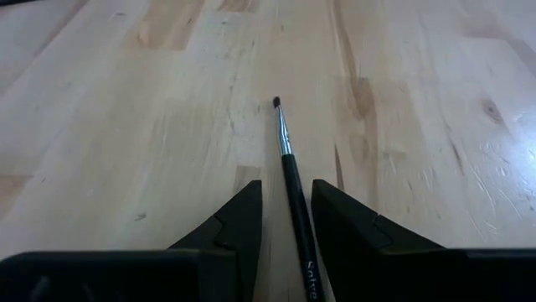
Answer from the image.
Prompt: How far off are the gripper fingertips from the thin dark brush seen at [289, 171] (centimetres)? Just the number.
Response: 1.0

